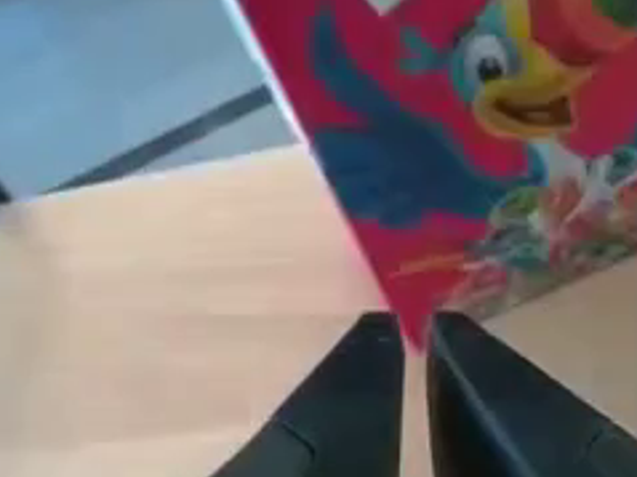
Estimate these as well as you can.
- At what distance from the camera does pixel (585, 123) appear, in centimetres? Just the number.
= 14.2
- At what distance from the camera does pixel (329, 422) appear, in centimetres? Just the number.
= 7.4
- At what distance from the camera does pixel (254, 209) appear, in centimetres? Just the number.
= 21.6
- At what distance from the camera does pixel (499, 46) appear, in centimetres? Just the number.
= 12.8
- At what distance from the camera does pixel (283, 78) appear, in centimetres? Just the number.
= 12.5
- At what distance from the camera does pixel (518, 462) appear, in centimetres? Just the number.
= 6.9
